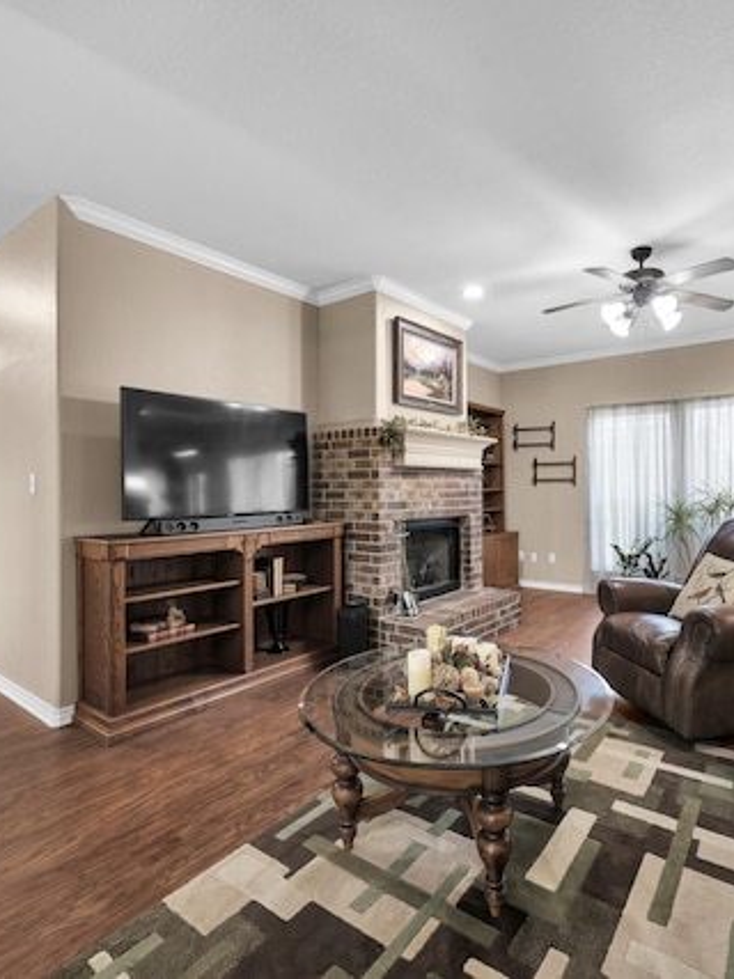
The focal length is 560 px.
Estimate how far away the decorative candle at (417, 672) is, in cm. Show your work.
Edges: (414, 648), (414, 702)
Physical span ≈ 18.3 cm
Apparent span = 702 - 648 = 54 px
Distance from the camera = focal length × physical span / apparent span = 560 × 18.3 / 54 = 189.8 cm
